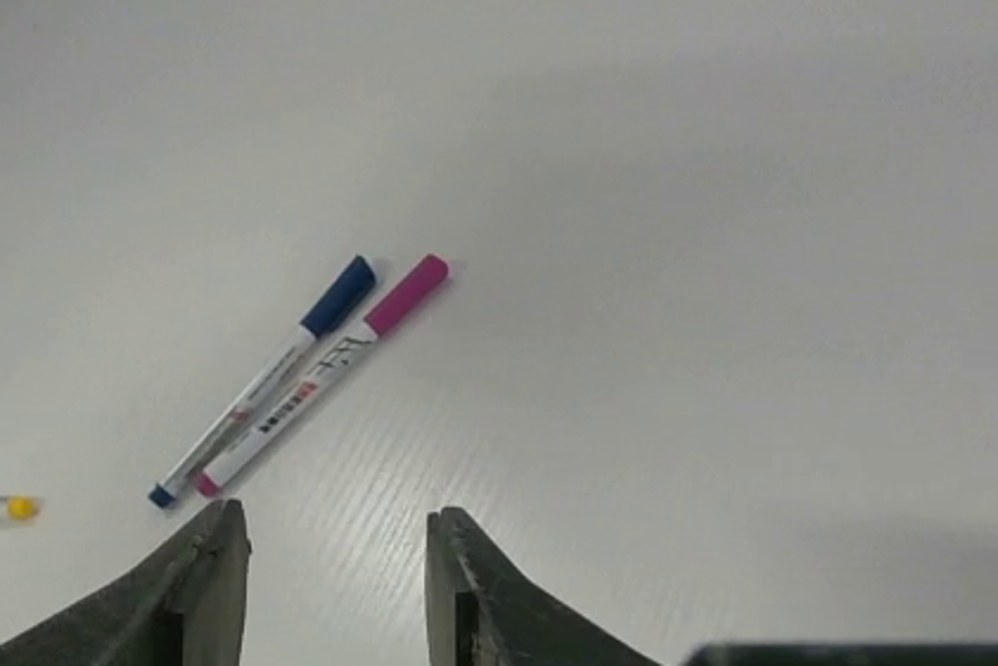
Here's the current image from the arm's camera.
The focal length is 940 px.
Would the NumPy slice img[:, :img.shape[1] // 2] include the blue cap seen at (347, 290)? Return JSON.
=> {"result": "yes"}
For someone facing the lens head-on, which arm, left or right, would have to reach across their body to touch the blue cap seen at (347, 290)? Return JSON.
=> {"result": "left"}
